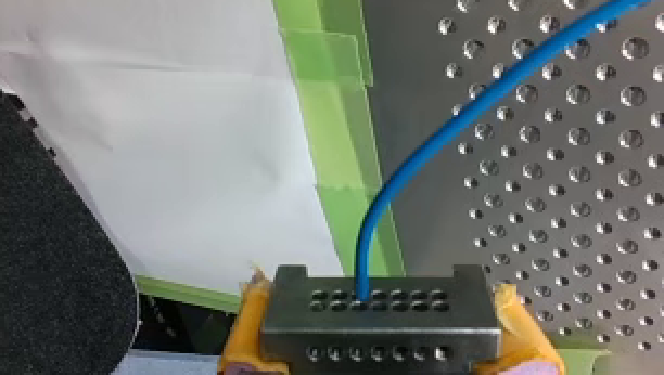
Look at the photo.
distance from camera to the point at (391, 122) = 0.309 metres
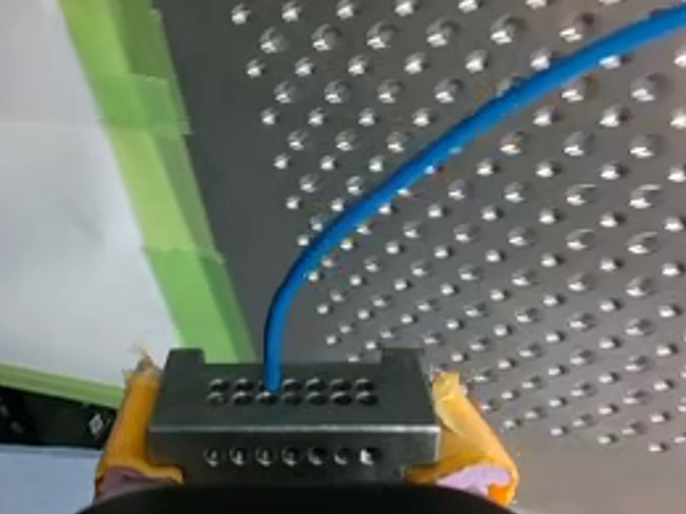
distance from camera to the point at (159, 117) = 0.321 metres
